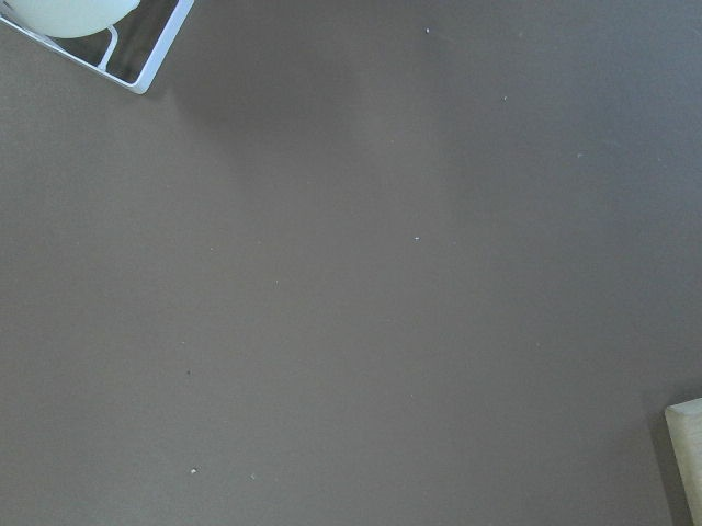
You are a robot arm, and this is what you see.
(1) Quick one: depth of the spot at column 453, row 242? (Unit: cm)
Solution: Roughly 32.8 cm.
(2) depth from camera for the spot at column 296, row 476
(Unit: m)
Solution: Roughly 0.325 m.
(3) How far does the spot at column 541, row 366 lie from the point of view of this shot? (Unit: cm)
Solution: Roughly 32.6 cm.
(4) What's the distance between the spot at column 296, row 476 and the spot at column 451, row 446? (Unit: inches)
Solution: Roughly 4.0 in.
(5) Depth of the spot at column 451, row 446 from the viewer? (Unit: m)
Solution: Roughly 0.325 m.
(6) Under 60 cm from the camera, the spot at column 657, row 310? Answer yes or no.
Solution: Yes.
